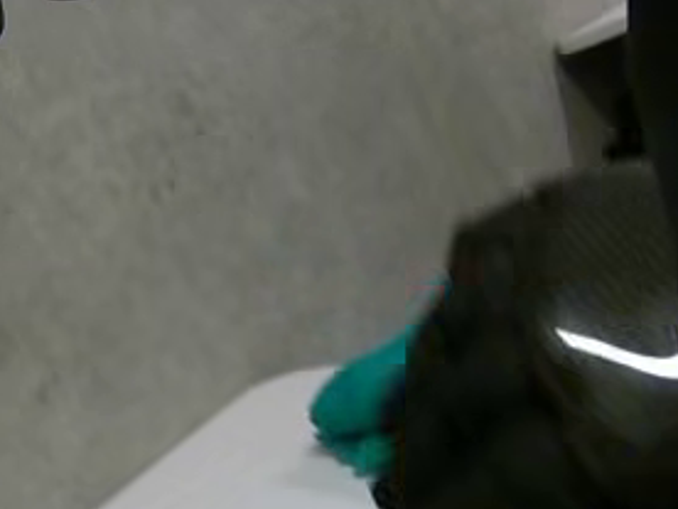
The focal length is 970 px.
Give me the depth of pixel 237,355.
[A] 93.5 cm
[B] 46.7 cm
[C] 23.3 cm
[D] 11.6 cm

[A]

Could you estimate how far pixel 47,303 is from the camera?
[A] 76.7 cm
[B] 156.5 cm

[A]

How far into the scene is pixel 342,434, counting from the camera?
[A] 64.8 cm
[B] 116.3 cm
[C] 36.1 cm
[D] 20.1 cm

[A]

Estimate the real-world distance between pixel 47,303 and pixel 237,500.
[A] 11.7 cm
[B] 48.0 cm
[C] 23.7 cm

[C]

